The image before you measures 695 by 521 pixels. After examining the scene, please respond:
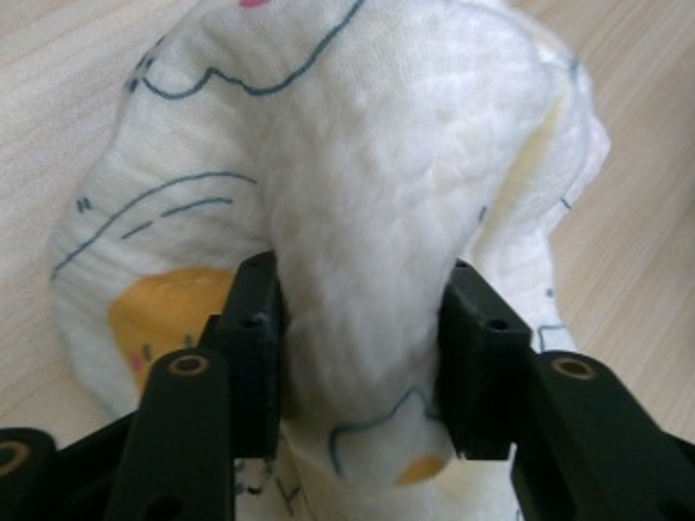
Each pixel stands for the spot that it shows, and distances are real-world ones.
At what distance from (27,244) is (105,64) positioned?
5.4 centimetres

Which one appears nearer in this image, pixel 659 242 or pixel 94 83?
pixel 94 83

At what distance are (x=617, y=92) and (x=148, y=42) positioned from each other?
205 mm

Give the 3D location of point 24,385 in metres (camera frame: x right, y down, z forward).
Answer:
(-0.080, 0.031, 0.110)

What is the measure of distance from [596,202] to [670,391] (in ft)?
0.297

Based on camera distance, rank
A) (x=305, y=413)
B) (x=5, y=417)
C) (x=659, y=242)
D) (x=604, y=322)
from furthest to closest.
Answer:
(x=659, y=242)
(x=604, y=322)
(x=5, y=417)
(x=305, y=413)

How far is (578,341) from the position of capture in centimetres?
19.7

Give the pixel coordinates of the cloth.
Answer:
(372, 218)

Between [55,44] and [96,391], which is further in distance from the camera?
[55,44]

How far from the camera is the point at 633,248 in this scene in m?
0.218

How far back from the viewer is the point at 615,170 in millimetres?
219

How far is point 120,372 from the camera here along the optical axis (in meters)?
0.097

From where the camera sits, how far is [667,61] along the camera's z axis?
0.246 m

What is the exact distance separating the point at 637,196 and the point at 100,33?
22.6 centimetres

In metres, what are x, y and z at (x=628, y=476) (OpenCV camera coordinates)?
(0.030, 0.023, 0.053)

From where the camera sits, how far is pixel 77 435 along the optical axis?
10.3cm

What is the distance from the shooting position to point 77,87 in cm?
12.2

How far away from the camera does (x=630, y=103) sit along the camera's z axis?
0.754ft
